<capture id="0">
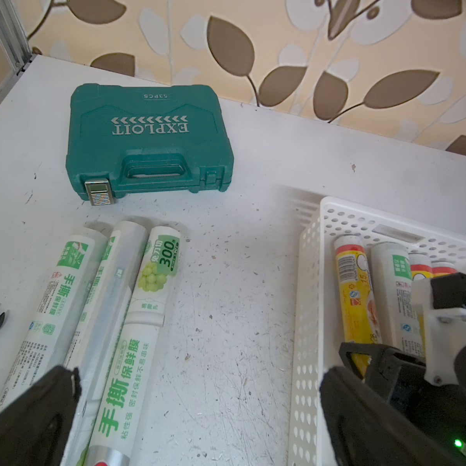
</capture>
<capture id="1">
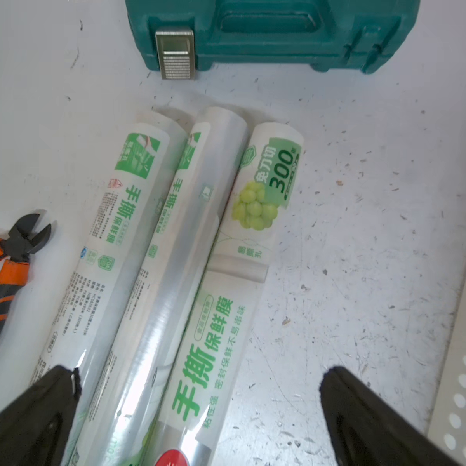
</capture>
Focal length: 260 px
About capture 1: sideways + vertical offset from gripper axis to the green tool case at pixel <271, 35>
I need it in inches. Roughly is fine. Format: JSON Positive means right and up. {"right_in": 2, "up_in": 5}
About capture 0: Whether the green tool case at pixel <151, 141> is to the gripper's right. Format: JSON {"result": false}
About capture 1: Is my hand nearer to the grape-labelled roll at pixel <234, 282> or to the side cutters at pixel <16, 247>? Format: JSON {"result": "grape-labelled roll"}
